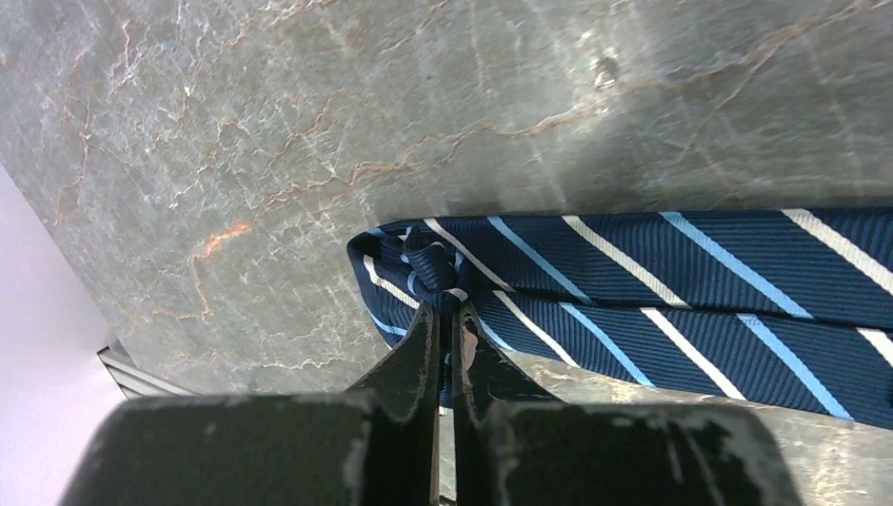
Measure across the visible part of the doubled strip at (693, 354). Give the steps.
Physical size ≈ 3.7 cm
Edges: (646, 308), (740, 399)
Size in the image = √((740 − 646)² + (399 − 308)²) = 131 px
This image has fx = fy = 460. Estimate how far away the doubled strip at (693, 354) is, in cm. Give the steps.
Depth = focal length × physical size / size in the image = 460 × 3.7 / 131 = 13.0 cm
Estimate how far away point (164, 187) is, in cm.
24.4
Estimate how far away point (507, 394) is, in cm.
7.6
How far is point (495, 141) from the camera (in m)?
0.133
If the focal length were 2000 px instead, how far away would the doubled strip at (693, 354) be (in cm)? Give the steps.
Depth = focal length × physical size / size in the image = 2000 × 3.7 / 131 = 56.5 cm
